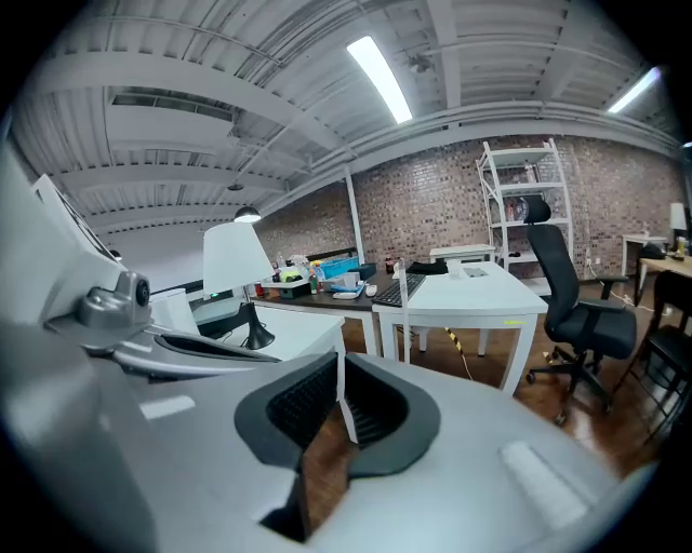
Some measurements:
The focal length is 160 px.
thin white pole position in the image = (404,313)
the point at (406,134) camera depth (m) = 1.92
